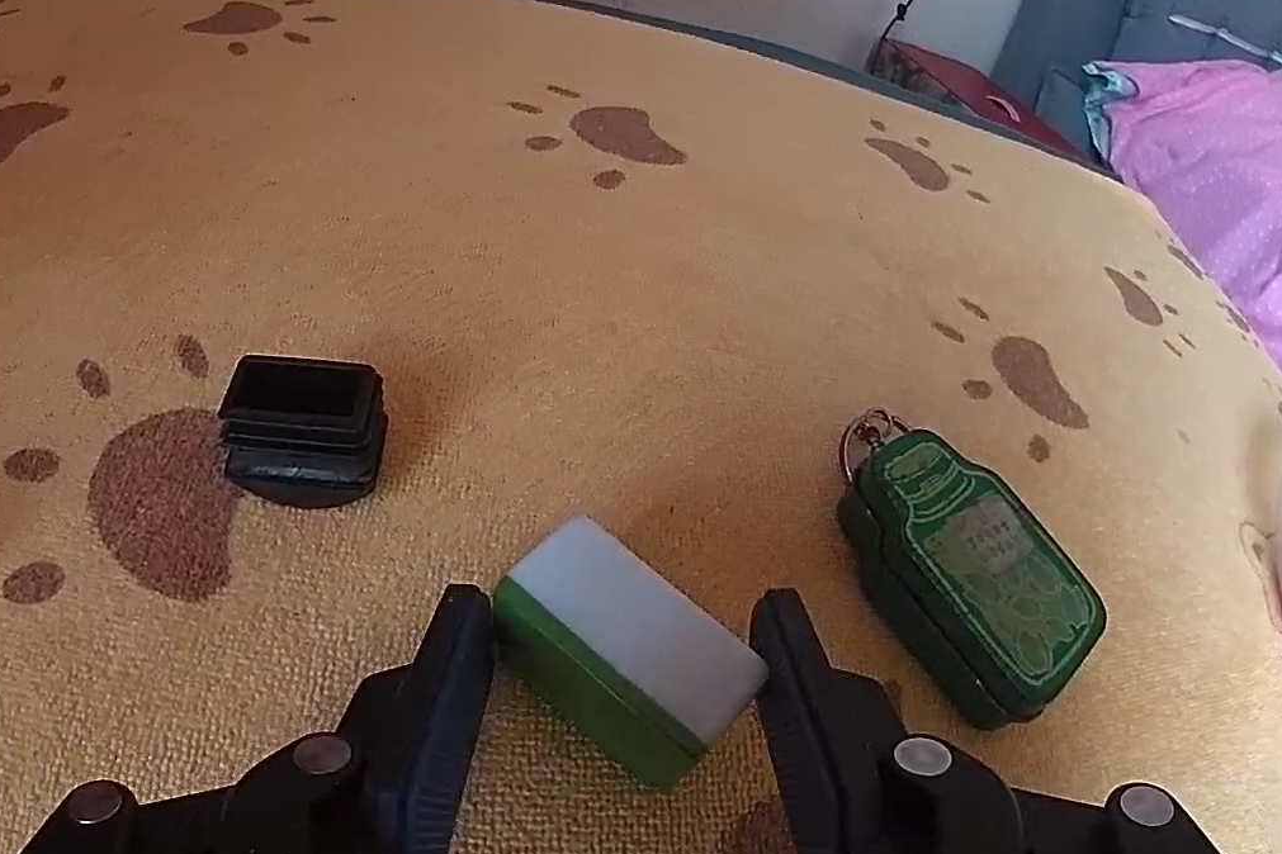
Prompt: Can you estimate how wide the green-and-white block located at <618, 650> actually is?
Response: 3.8 cm.

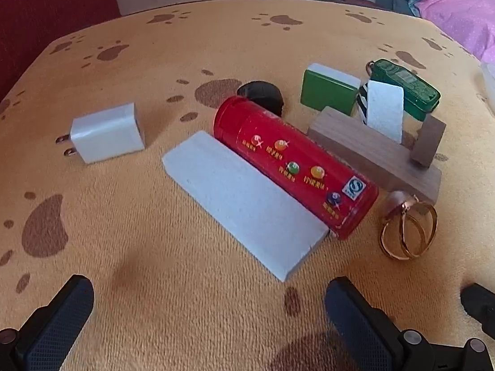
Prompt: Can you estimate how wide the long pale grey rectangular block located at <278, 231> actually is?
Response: 3.2 cm.

